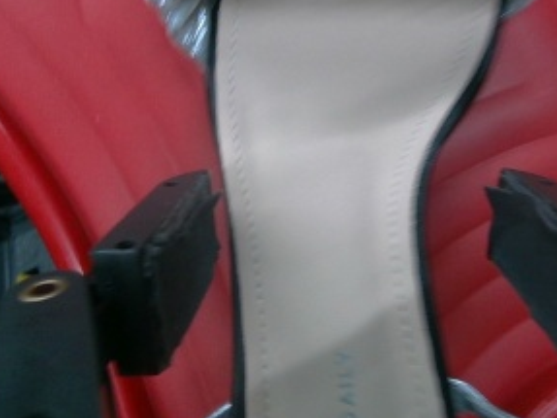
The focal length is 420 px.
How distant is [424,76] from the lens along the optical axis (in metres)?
0.122

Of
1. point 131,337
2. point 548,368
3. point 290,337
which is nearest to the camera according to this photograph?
point 131,337

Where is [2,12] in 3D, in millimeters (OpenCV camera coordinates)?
(-96, -69, 156)

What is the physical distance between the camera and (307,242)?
0.118m

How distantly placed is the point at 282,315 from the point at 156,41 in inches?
4.10

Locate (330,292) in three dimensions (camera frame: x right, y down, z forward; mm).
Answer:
(15, 23, 114)

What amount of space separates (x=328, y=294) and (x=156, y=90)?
0.093 m

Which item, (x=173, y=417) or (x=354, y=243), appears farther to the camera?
(x=173, y=417)

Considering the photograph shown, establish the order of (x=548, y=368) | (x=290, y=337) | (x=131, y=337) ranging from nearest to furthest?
(x=131, y=337)
(x=290, y=337)
(x=548, y=368)

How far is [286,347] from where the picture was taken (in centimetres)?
11.2

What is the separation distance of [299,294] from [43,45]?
125 millimetres

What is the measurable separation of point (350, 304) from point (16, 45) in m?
0.144

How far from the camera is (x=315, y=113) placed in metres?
0.125

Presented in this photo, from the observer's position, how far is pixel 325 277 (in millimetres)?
115

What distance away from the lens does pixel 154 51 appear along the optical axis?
5.93 inches

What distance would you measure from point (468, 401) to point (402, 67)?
0.369ft

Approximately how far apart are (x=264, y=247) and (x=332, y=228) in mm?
20

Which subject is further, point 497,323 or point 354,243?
point 497,323

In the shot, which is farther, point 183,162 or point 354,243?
point 183,162

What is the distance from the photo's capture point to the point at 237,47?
128mm

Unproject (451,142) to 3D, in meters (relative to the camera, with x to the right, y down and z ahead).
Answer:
(0.062, -0.024, 0.145)

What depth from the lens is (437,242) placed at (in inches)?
5.71

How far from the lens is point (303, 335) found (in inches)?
4.44
